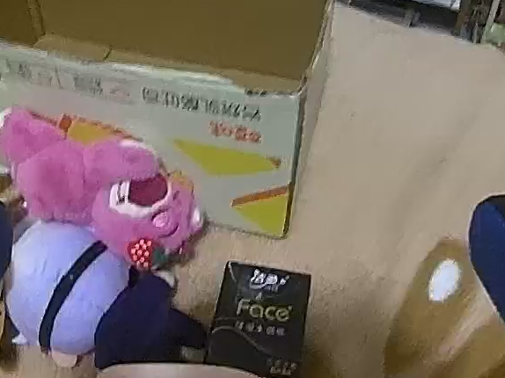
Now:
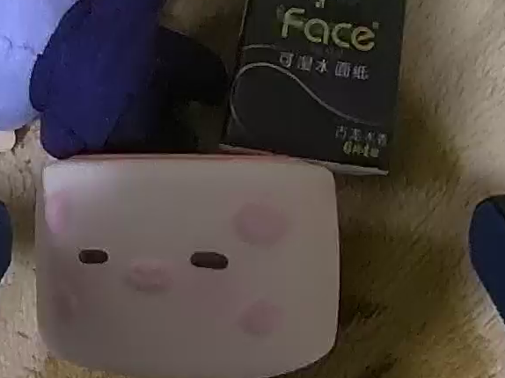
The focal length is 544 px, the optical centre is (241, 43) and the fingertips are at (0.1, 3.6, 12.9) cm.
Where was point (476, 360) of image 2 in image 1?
out of view
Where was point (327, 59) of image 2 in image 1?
[262, 325]
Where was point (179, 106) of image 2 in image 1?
[179, 348]
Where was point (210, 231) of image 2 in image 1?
out of view
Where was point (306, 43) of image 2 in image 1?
[250, 317]
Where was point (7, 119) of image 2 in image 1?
[77, 347]
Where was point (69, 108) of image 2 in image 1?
[116, 344]
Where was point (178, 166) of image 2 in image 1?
[179, 367]
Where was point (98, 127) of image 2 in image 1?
[134, 354]
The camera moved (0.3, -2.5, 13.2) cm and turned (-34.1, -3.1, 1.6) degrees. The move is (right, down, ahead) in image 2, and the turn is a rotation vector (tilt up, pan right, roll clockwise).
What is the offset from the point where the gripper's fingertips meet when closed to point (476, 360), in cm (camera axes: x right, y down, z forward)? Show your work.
Same point in image 1: out of view, so can't triangulate
Depth by eye ≈ 13.7 cm
Right of the camera ≈ 7.3 cm
Down from the camera ≈ 9.9 cm
Offset = (right, down, depth) − fingertips = (7.3, 9.9, 13.7) − (0.1, 3.6, 12.9) = (7.2, 6.3, 0.8) cm
If I closed now, would that point be between the fingertips? no
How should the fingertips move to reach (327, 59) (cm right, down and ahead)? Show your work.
Same point in image 1: (262, 325)
Lens distortion: too large to triangulate
Depth by eye ≈ 14.9 cm
Right of the camera = (x − centre x) × depth / focal length = (327 − 241) × 14.9 / 544 = 2.4 cm
Down from the camera = (y − centre y) × depth / focal length = (59 − 43) × 14.9 / 544 = 0.4 cm
Offset = (right, down, depth) − fingertips = (2.4, 0.4, 14.9) − (0.1, 3.6, 12.9) = (2.3, -3.2, 2.0) cm
If I closed now, would that point be between the fingertips? no
